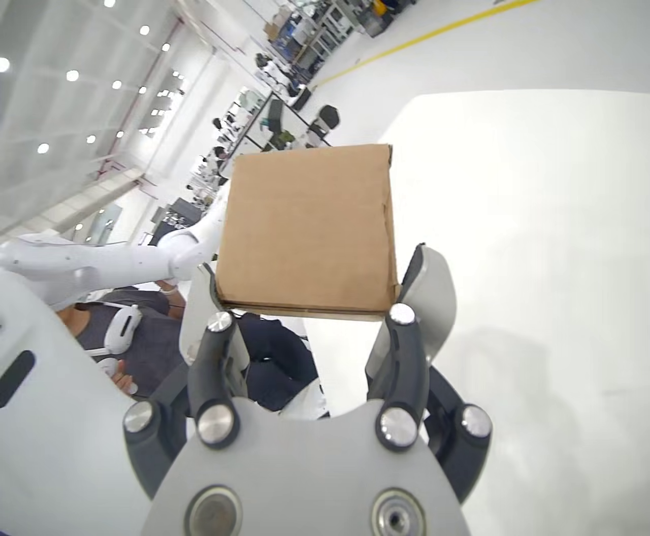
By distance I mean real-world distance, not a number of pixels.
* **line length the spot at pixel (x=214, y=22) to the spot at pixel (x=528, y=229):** 812cm
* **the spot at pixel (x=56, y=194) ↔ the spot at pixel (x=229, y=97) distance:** 453cm
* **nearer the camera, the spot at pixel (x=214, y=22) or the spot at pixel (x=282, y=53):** the spot at pixel (x=282, y=53)
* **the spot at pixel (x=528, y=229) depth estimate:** 27cm
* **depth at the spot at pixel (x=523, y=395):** 21cm
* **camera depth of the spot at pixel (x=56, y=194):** 474cm
